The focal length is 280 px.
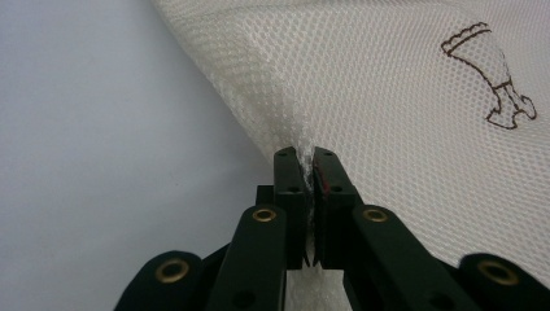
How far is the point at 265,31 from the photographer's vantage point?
15.4cm

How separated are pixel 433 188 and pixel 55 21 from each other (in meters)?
0.231

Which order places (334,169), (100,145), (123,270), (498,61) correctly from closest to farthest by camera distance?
(334,169)
(123,270)
(100,145)
(498,61)

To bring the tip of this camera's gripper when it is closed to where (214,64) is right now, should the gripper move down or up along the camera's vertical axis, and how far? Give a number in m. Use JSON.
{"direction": "up", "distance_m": 0.050}

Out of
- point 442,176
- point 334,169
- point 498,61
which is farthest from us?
point 498,61

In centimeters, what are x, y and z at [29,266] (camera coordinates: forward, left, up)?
(10.6, 9.3, -4.2)

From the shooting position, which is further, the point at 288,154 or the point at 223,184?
the point at 223,184

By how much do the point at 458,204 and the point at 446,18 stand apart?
0.141m

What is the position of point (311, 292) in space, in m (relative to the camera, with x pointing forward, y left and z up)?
(0.090, -0.012, -0.044)

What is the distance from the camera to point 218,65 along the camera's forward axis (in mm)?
131

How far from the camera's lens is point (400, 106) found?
173 millimetres

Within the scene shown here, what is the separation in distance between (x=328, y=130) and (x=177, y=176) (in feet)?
0.262

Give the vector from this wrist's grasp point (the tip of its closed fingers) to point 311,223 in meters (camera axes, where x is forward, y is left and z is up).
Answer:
(-0.025, -0.002, -0.014)

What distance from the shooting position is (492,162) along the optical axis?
6.69 inches

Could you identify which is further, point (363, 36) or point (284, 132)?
point (363, 36)

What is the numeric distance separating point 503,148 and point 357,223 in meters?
0.163

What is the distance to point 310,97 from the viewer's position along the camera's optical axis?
0.509 ft

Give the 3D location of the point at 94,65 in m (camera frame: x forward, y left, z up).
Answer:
(0.150, 0.097, 0.049)

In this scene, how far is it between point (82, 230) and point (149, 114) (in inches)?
2.39

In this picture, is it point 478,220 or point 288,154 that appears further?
point 478,220

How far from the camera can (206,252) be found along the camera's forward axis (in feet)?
0.389

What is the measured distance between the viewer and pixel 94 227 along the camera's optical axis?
0.116m

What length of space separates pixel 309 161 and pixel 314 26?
0.341 feet

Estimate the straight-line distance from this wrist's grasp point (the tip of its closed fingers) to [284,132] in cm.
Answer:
1.8

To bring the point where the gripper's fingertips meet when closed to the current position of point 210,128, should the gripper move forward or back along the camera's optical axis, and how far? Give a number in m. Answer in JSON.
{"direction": "forward", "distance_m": 0.032}

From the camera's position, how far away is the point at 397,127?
0.166 meters

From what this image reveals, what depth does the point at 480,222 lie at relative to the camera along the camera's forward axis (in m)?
0.146
